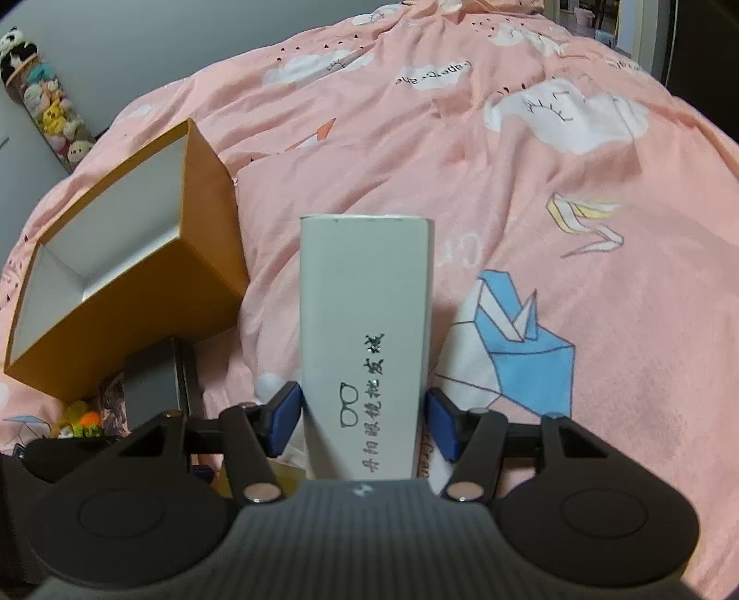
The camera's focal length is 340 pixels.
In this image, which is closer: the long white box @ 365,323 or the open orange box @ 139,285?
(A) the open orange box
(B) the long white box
(B)
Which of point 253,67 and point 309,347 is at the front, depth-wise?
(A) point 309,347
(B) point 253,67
(A)
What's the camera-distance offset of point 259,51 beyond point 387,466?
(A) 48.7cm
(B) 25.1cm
(A)
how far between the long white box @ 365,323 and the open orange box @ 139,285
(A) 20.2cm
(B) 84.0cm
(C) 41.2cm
(A)
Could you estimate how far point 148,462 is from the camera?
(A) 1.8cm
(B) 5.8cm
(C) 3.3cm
(B)
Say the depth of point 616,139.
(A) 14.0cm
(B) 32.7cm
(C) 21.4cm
(C)
